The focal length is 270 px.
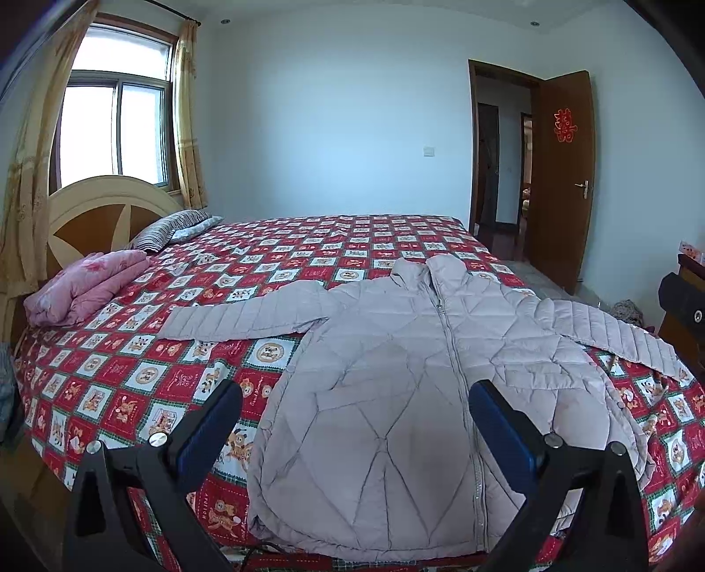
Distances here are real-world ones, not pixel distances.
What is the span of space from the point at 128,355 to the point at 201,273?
44.9 cm

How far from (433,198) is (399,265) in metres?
1.953

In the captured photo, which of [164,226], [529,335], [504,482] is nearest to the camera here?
[504,482]

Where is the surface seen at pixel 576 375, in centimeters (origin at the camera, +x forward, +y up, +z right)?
(29.1, -10.9, 32.9)

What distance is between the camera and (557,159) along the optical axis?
171.2 cm

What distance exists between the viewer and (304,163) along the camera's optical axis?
219.8 centimetres

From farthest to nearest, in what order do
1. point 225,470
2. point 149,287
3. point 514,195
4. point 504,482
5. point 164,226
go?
1. point 514,195
2. point 164,226
3. point 149,287
4. point 225,470
5. point 504,482

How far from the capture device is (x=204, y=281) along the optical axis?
29.62 inches

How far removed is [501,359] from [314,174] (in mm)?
2334

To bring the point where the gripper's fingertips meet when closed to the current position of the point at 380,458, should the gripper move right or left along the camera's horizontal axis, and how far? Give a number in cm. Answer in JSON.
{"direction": "right", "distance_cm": 2.7}

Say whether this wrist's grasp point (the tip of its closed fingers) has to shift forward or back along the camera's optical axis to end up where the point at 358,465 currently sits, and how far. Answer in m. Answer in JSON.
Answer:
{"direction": "forward", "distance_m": 0.119}

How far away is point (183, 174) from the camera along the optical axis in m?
1.626

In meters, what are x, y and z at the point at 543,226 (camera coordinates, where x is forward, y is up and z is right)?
(2.206, 0.773, 1.930)

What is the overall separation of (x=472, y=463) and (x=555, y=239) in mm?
2635

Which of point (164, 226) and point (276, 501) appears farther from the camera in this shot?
point (164, 226)

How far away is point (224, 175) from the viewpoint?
7.288 ft

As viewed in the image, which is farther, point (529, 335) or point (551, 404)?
point (529, 335)

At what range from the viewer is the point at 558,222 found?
75.43 inches

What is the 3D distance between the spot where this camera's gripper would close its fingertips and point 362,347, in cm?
29.1

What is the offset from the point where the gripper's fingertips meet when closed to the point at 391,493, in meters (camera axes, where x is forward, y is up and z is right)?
(0.091, -0.159, 0.037)

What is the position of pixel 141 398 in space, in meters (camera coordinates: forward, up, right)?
(0.331, -0.164, -0.365)

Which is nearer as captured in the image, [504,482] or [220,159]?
[504,482]

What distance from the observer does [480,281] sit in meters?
0.621

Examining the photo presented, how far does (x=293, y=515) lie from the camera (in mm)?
204

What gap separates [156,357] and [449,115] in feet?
8.748

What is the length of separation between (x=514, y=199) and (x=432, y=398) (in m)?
4.520

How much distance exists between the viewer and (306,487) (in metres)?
0.230
